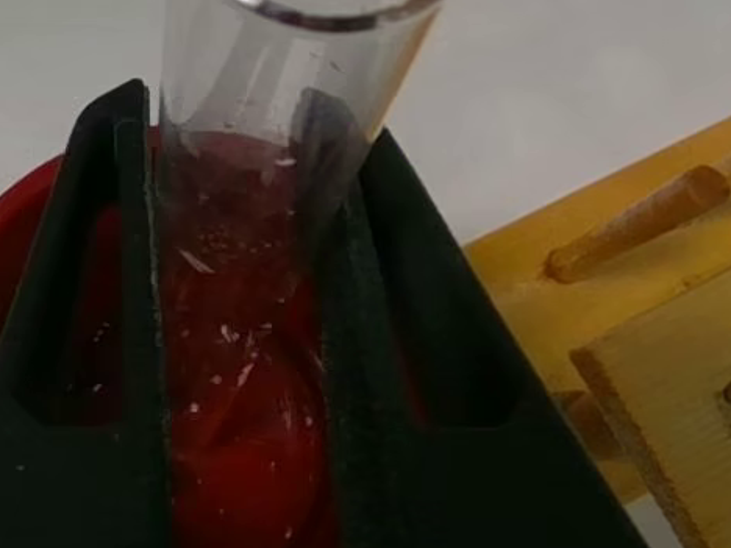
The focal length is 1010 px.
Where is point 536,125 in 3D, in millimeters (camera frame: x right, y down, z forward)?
(42, -39, 271)

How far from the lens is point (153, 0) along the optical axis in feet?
0.858

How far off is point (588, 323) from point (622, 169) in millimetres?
45

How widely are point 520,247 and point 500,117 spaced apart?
0.042m

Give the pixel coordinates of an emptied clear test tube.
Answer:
(295,67)

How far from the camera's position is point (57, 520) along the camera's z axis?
7.4 cm

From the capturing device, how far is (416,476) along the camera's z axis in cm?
8.1

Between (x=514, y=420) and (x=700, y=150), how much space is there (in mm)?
191

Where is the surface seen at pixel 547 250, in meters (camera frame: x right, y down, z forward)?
(0.040, -0.006, 0.245)

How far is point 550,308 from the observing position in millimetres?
238

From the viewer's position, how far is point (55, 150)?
245mm

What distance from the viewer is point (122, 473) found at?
3.08 inches

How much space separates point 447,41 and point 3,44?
0.387 feet

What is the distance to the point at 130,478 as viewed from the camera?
3.06 inches

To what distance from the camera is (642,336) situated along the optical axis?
0.541 feet
